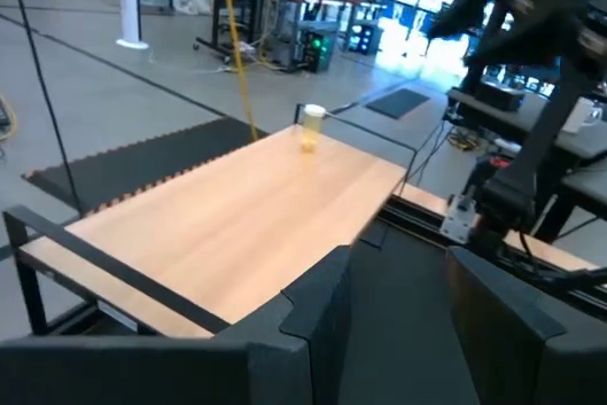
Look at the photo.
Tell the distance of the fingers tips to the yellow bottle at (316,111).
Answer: 42 centimeters
